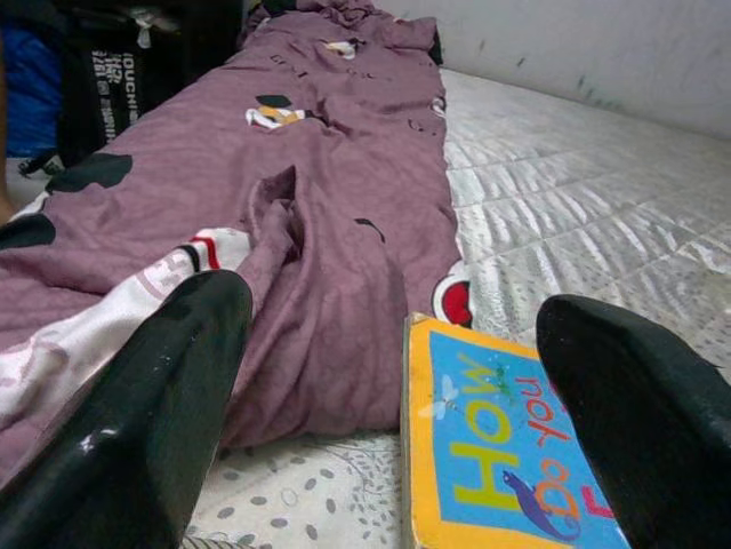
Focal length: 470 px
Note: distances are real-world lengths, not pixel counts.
| est. distance the spot at x=351, y=267 to the spot at x=256, y=120 | 435 mm |
| sensor-to-spot at x=517, y=468 distance | 272 mm |
| farther object (the spot at x=451, y=317 | the spot at x=256, y=120) | The spot at x=256, y=120 |
| the spot at x=563, y=271 depth estimate | 513 mm |
